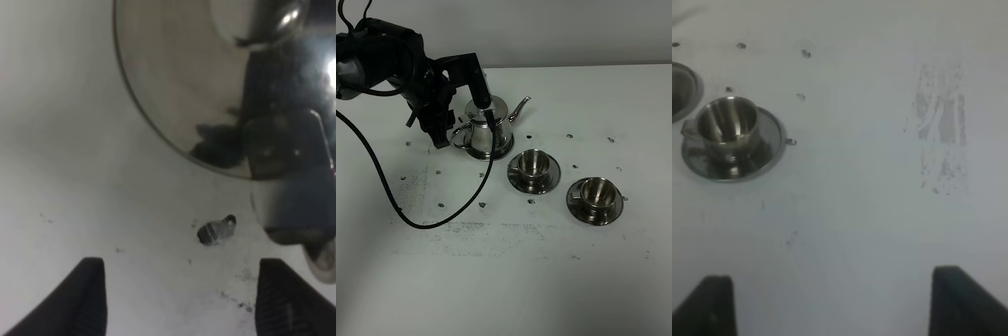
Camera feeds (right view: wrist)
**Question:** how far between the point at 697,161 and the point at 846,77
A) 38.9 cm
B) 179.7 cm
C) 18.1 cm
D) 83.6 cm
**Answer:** C)

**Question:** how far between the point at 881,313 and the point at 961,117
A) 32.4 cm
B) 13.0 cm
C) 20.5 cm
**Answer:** C)

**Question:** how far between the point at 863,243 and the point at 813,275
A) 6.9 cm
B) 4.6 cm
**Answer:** B)

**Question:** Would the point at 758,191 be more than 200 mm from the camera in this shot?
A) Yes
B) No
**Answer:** A)

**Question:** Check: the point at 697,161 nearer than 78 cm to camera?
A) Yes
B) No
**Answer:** A)

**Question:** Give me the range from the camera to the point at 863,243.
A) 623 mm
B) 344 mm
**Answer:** B)

